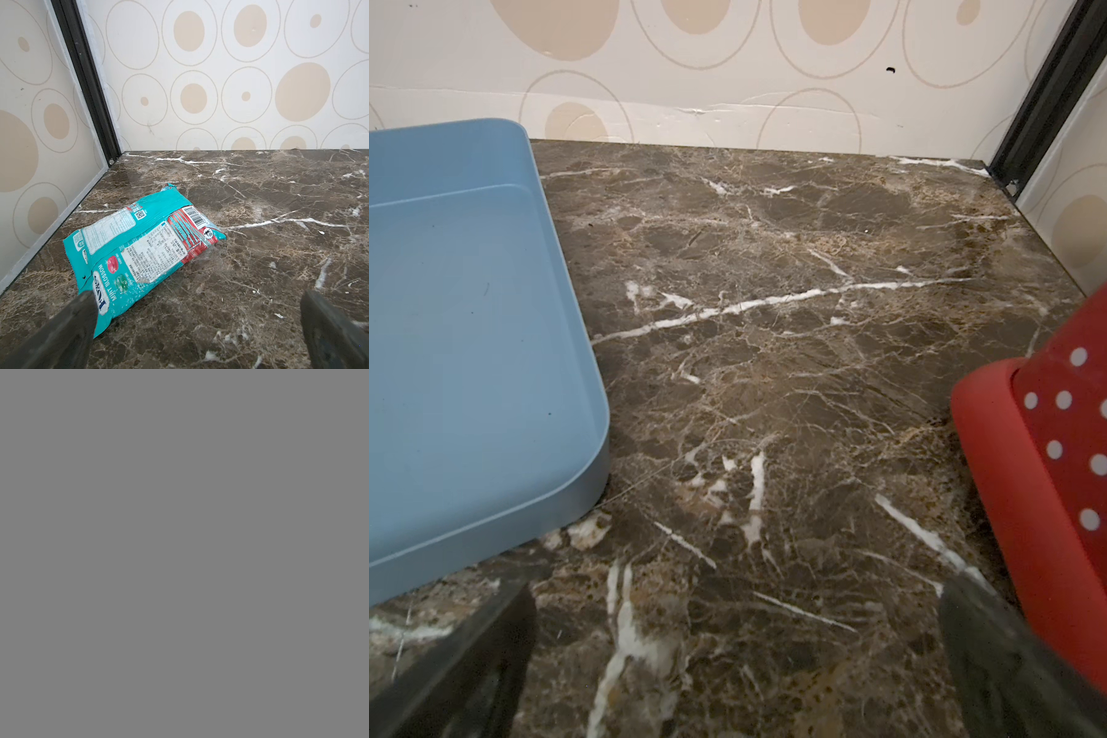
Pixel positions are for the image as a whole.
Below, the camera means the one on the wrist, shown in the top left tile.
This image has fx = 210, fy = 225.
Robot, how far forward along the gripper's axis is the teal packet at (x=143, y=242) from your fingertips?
118 millimetres.
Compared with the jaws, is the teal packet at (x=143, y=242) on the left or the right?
Left.
